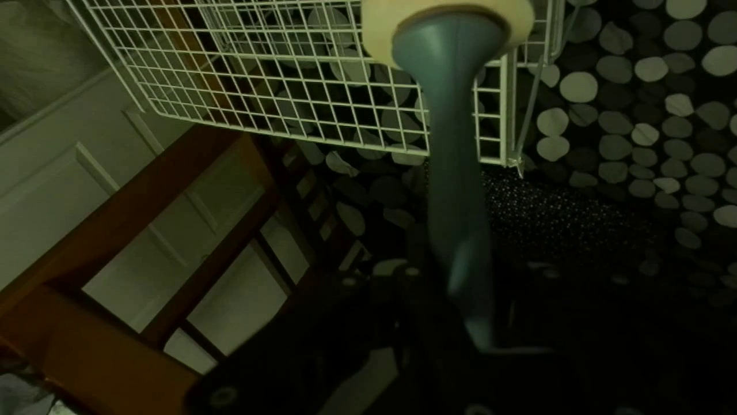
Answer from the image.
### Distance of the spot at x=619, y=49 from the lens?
Roughly 63.2 cm.

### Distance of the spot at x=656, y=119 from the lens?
Roughly 67.6 cm.

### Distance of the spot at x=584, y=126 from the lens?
Roughly 74.0 cm.

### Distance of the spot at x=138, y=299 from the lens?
Roughly 162.2 cm.

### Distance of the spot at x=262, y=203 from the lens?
Roughly 115.3 cm.

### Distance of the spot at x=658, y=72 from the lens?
Roughly 62.7 cm.

